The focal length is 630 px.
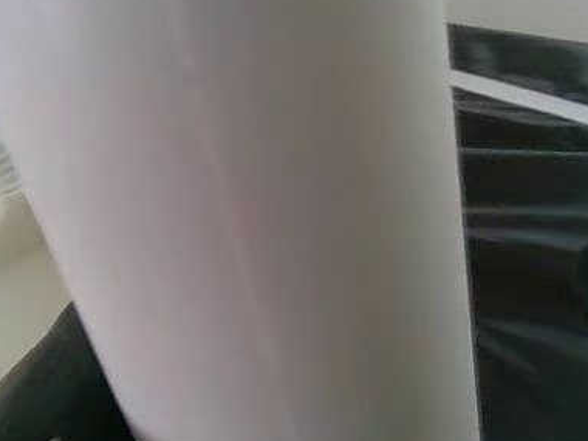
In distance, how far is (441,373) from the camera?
0.066m

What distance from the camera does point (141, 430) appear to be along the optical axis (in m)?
0.067

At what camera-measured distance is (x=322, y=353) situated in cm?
5.8

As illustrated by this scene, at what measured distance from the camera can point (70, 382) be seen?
6.7cm

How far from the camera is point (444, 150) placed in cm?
6.3

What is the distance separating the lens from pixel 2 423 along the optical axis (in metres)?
0.064

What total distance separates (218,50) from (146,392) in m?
0.034

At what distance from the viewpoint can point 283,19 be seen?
5.2 centimetres

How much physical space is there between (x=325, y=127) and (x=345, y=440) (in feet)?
0.100

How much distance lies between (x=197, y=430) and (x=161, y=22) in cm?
3.8

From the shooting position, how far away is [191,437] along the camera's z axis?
6.3cm

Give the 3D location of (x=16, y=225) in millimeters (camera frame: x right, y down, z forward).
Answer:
(-131, 2, 311)

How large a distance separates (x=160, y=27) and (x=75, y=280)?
0.087 feet

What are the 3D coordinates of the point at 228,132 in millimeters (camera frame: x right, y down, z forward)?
(-6, -8, 55)

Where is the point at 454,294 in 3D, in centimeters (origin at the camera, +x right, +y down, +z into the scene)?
(1.7, 0.8, 6.7)

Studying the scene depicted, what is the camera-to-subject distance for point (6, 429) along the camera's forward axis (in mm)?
64

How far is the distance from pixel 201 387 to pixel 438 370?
2.4 cm
